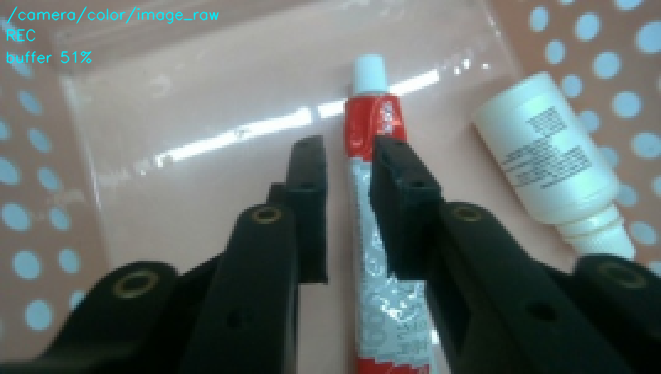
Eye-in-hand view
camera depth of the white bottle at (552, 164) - 12 cm
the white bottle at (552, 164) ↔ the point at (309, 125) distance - 9 cm
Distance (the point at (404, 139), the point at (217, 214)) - 8 cm
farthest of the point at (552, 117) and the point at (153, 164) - the point at (153, 164)
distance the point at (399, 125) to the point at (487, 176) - 5 cm
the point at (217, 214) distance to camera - 14 cm
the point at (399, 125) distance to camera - 12 cm
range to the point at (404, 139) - 12 cm
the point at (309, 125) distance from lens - 15 cm
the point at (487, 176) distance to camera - 14 cm
